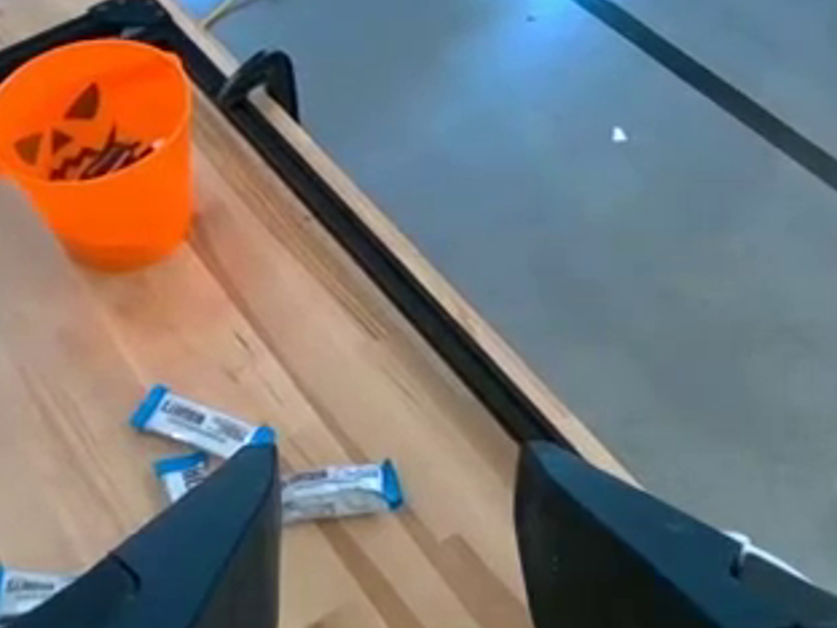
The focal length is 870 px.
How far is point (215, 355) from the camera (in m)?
0.626
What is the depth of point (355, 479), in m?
0.548
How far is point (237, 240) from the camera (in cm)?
68.4
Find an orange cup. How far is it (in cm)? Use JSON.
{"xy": [87, 114], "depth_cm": 68.4}
